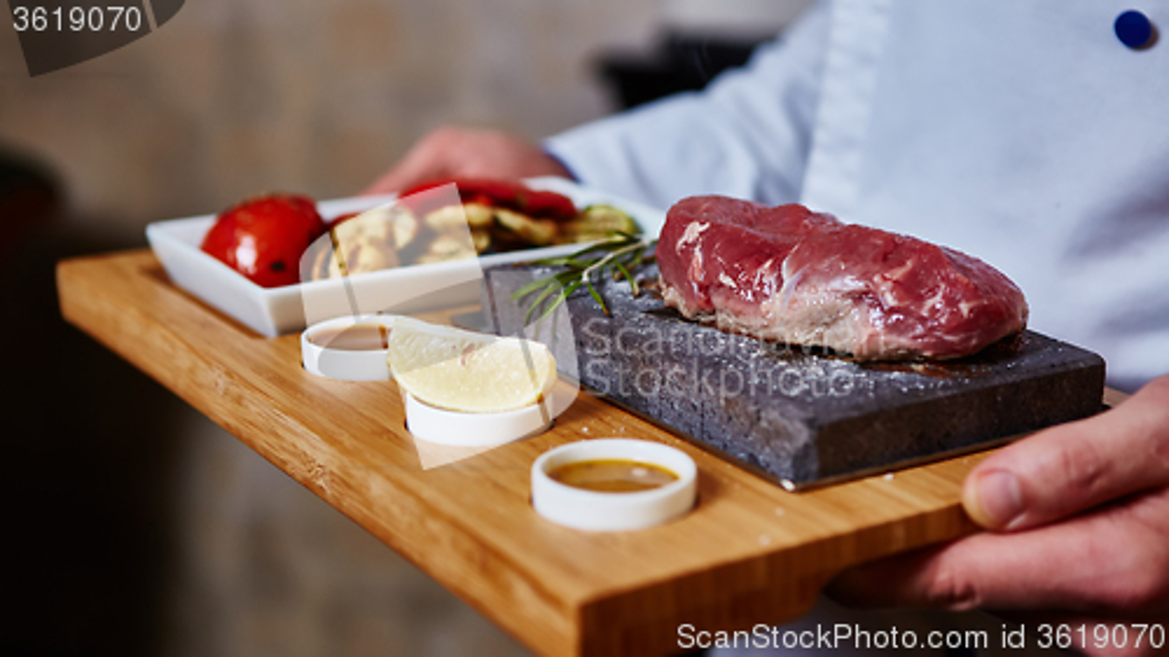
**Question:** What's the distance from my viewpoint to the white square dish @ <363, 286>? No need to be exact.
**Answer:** 668 millimetres.

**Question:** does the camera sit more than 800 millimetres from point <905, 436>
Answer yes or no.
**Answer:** No.

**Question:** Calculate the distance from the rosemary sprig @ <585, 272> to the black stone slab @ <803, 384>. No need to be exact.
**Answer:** 129 millimetres.

